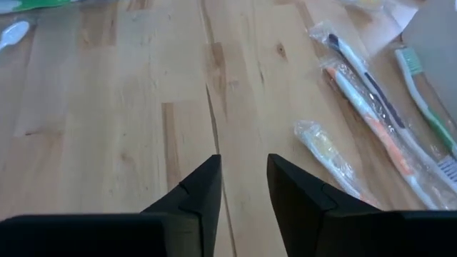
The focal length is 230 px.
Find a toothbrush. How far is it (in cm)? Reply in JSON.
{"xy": [338, 45], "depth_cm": 24.1}
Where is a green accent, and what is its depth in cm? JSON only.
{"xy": [437, 123], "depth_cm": 20.3}
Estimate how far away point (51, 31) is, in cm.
25.1
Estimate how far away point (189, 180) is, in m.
0.078
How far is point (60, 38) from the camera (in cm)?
24.7
